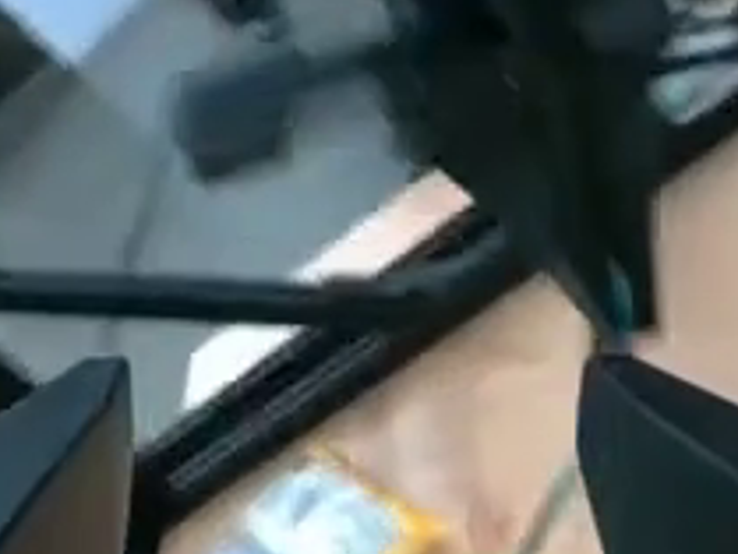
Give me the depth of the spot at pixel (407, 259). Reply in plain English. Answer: The z-distance from the camera to the spot at pixel (407, 259) is 68.8 centimeters.
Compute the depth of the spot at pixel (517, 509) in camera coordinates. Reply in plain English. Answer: The spot at pixel (517, 509) lies at roughly 51.3 centimeters from the camera.
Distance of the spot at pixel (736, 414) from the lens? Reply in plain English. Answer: Seen from the camera, the spot at pixel (736, 414) lies at a depth of 9.4 centimeters.
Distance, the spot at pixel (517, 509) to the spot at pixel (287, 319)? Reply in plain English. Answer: The distance of the spot at pixel (517, 509) from the spot at pixel (287, 319) is about 18.4 centimeters.
